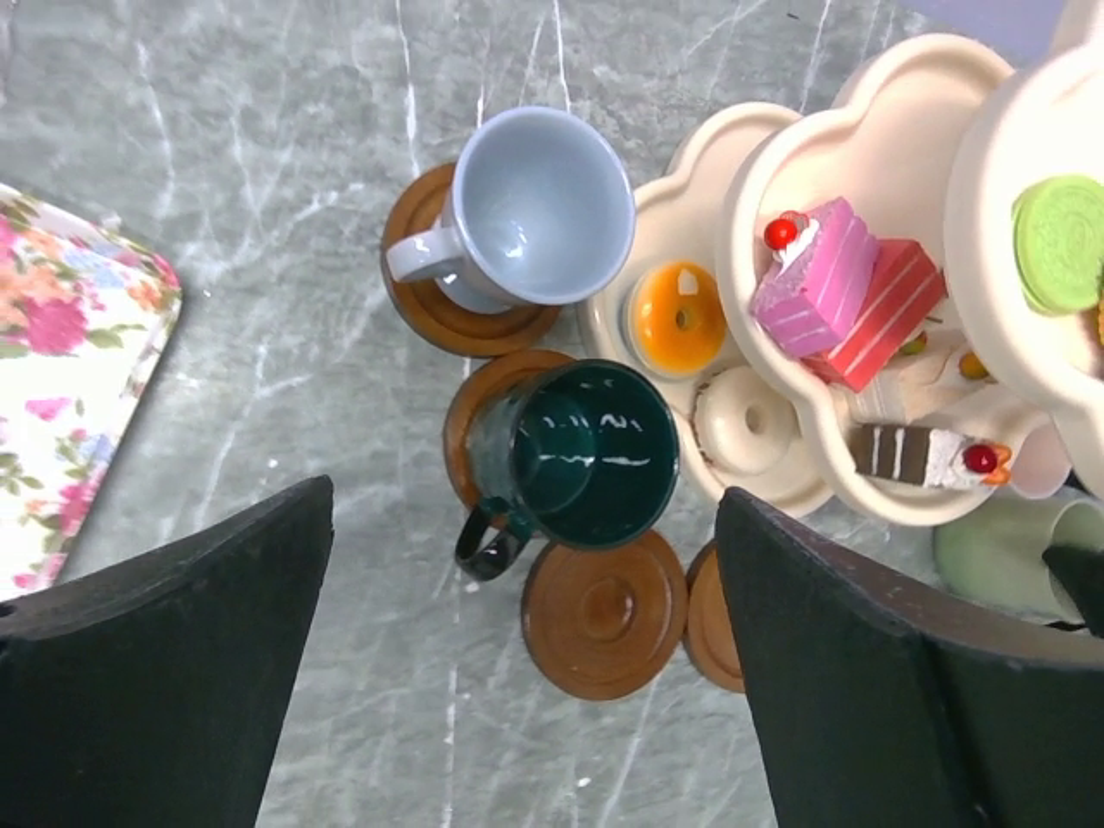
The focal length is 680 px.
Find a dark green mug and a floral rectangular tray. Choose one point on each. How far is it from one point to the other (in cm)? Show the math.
Dark green mug: pixel (573, 449), depth ≈ 39.1 cm
Floral rectangular tray: pixel (90, 302), depth ≈ 30.9 cm
Offset in the image plane ≈ 23.7 cm
Depth offset = 39.1 − 30.9 = 8.2 cm
Straight-line distance = √(offset in the image plane² + depth offset²) = √(23.7² + 8.2²) = 25.1 cm
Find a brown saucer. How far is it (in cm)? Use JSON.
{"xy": [604, 613], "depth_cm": 40.9}
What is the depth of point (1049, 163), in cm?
21.4
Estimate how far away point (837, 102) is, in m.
0.31
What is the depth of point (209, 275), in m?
0.33
